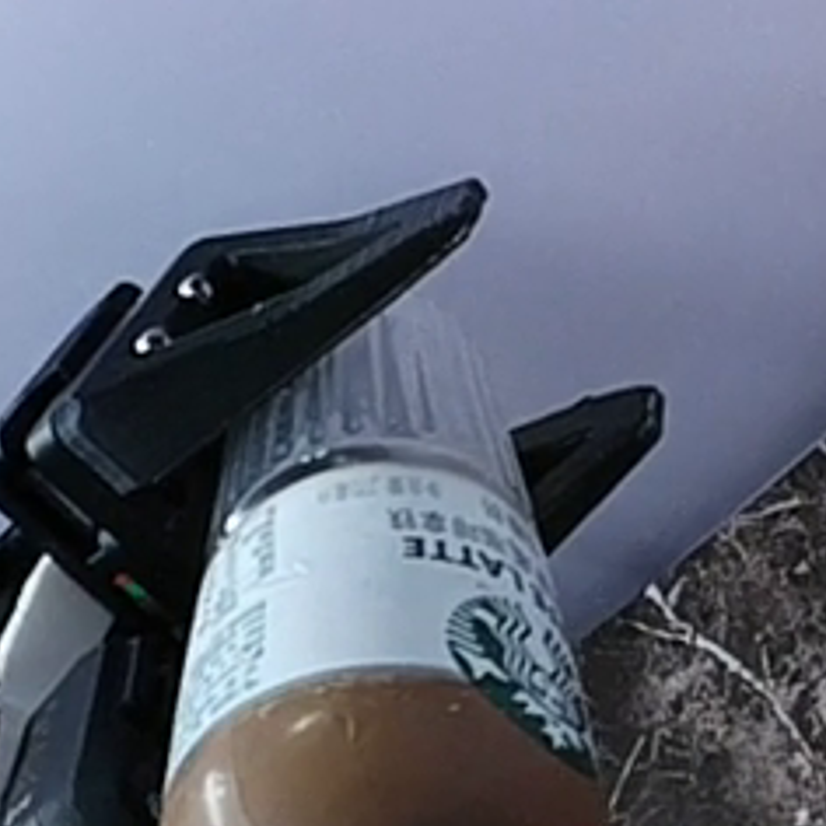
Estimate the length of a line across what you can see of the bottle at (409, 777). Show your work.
Real span ≈ 4.7 cm
Edge pixels: (169, 777), (593, 777)
Apparent span = 593 - 169 = 424 px
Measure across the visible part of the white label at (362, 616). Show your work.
Real span ≈ 4.7 cm
Edge pixels: (198, 615), (559, 618)
Apparent span = √((559 - 198)² + (618 - 615)²) = 361 px
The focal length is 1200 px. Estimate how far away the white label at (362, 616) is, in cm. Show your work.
Distance from the camera = focal length · real span / apparent span = 1200 · 4.7 / 361 = 15.6 cm
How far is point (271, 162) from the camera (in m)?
0.544
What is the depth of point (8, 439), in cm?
21.6
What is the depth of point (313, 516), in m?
0.157
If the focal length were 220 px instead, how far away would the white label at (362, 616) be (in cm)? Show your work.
Distance from the camera = focal length · real span / apparent span = 220 · 4.7 / 361 = 2.9 cm
